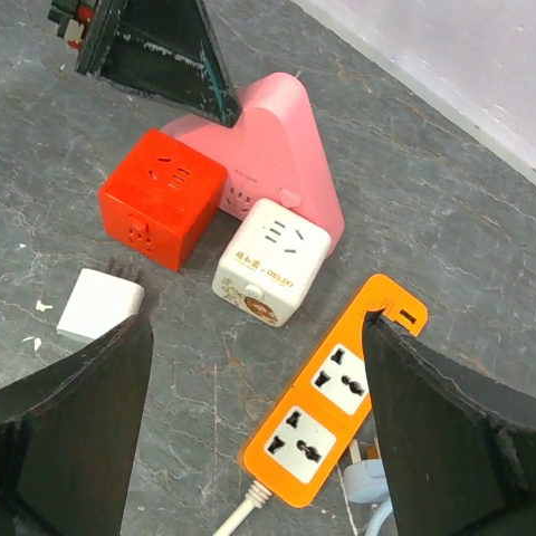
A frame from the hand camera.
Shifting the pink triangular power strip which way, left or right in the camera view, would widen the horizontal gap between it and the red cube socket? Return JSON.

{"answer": "right"}

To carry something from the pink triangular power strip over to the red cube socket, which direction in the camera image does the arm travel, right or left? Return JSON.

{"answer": "left"}

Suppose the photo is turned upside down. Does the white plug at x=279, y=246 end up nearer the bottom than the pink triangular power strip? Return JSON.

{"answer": "no"}

